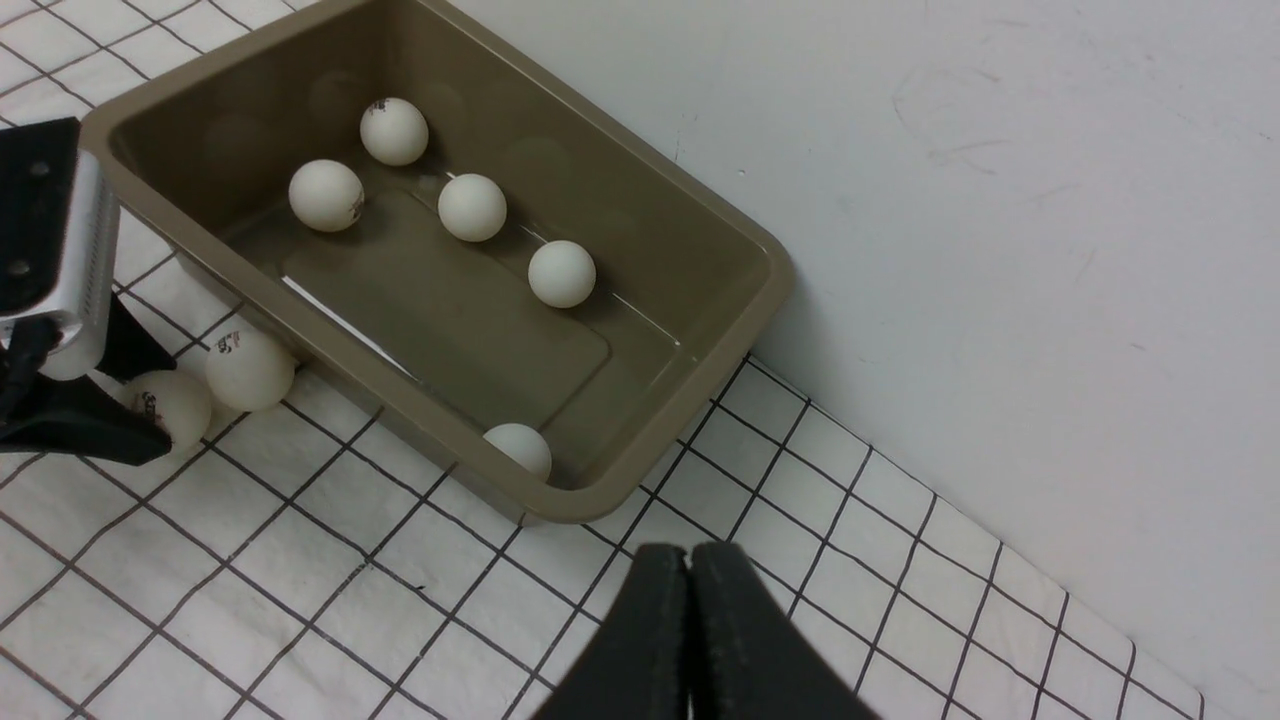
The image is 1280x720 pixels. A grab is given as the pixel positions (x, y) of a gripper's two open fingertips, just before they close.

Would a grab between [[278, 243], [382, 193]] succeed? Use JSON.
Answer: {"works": true}

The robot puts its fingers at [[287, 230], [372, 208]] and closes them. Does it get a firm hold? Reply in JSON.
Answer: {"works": true}

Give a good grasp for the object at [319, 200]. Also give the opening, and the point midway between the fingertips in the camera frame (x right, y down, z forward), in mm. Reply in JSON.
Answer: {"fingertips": [[289, 231], [369, 202]], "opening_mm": 51, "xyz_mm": [-190, -92, 527]}

